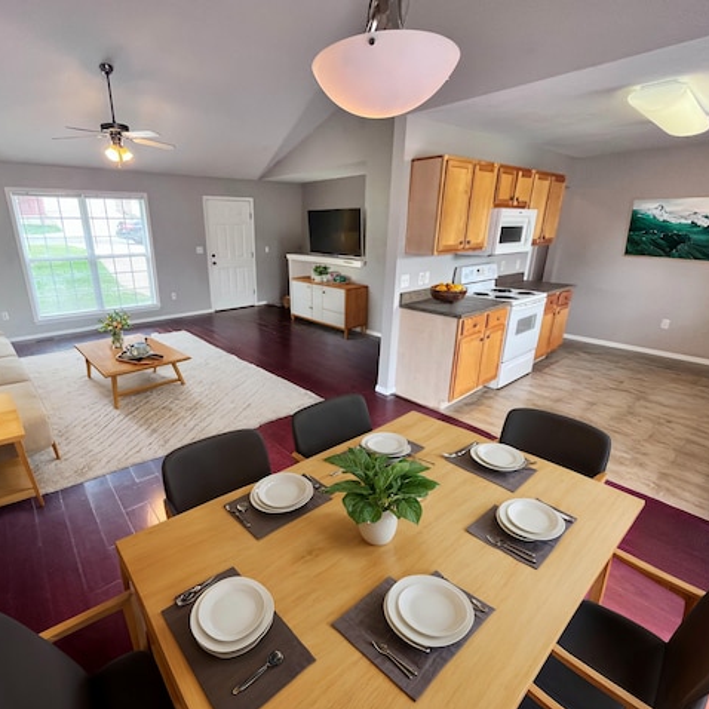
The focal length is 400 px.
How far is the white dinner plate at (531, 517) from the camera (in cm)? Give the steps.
Opposite edges: (496, 519), (565, 519)
Actual size ≈ 21.9 cm
Apparent size = 565 − 496 = 69 px
Distance = focal length × actual size / apparent size = 400 × 21.9 / 69 = 127.0 cm
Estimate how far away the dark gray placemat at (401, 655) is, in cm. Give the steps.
Opposite edges: (470, 593), (392, 683)
Actual size ≈ 27.1 cm
Apparent size = √((470 − 392)² + (683 − 593)²) = 119 px
Distance = focal length × actual size / apparent size = 400 × 27.1 / 119 = 91.1 cm
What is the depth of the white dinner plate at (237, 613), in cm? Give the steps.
Opposite edges: (192, 611), (273, 611)
Actual size ≈ 19.9 cm
Apparent size = 273 − 192 = 81 px
Distance = focal length × actual size / apparent size = 400 × 19.9 / 81 = 98.3 cm
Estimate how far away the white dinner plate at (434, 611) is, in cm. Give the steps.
Opposite edges: (383, 611), (475, 611)
Actual size ≈ 21.8 cm
Apparent size = 475 − 383 = 92 px
Distance = focal length × actual size / apparent size = 400 × 21.8 / 92 = 94.8 cm
